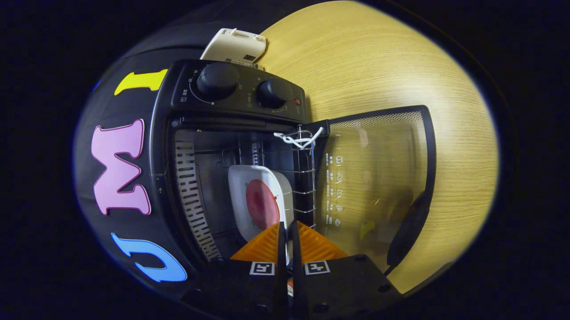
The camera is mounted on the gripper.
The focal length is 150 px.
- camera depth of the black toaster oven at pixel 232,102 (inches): 4.1
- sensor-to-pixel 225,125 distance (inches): 4.4
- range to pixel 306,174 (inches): 6.6
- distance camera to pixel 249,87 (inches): 4.5
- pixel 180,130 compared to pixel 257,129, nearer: pixel 180,130
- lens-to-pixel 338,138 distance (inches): 7.0
